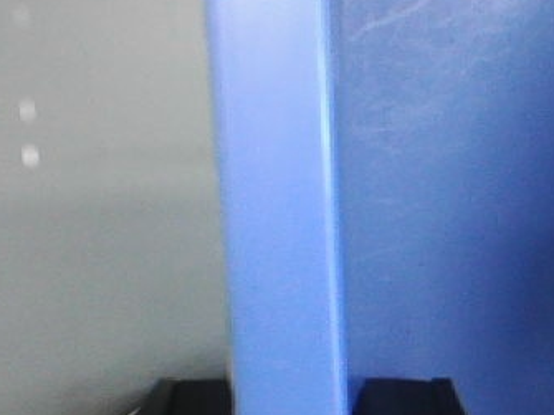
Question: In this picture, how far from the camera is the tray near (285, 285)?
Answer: 83 mm or so.

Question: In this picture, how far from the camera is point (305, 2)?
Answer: 78 mm or so.

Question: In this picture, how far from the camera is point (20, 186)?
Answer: 1022 mm or so.

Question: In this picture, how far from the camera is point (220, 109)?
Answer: 81 mm or so.

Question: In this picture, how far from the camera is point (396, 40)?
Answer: 138 mm or so.

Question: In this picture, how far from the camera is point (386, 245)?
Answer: 148 mm or so.

